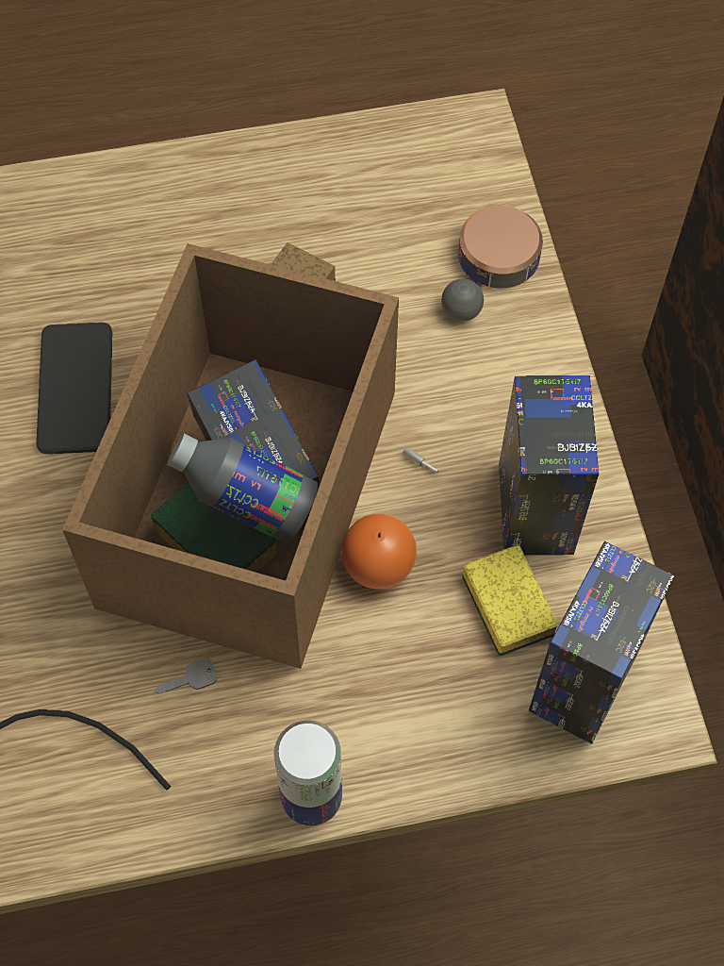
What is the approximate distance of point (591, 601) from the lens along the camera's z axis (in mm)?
1211

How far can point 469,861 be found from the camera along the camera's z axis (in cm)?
194.8

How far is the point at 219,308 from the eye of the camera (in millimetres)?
1432

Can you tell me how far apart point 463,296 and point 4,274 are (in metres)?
0.474

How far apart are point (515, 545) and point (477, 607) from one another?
6.7cm

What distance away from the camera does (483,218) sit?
155.0cm

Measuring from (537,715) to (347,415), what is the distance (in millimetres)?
318

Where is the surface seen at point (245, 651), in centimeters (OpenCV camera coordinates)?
(-10.5, 15.2, 136.8)

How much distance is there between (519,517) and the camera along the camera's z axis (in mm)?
1343

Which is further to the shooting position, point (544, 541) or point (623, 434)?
point (623, 434)

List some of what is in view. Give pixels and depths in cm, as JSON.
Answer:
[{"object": "box", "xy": [599, 641], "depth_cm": 119.6}, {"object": "sponge", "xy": [211, 532], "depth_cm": 138.6}]

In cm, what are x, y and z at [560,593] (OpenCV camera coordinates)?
(18.4, 10.3, 139.9)

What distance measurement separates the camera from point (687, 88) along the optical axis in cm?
253.6

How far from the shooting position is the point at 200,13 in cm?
260.8

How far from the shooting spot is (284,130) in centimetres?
164.6

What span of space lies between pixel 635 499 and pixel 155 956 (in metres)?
0.916

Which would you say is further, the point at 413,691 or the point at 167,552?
the point at 413,691

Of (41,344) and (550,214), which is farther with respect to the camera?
(550,214)
